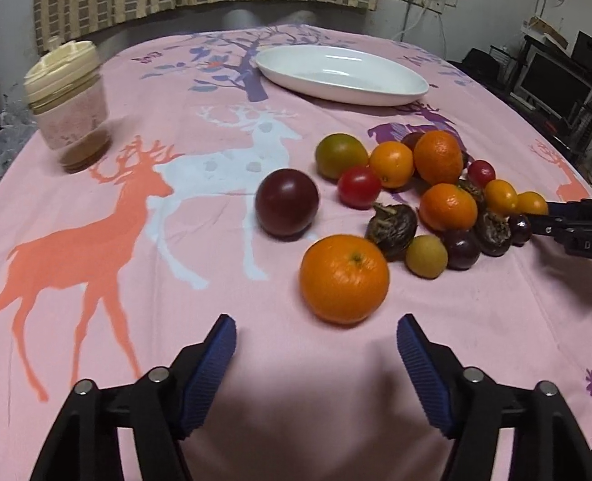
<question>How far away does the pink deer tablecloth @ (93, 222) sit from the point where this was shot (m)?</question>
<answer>0.171m</answer>
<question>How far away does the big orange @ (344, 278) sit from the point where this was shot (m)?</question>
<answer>0.122m</answer>
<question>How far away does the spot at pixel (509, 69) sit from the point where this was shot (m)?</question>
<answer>0.994m</answer>
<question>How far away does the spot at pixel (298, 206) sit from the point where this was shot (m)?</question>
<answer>0.158m</answer>
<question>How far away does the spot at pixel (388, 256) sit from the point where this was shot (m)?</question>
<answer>0.168m</answer>
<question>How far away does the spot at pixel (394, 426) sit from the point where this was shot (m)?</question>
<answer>0.106m</answer>
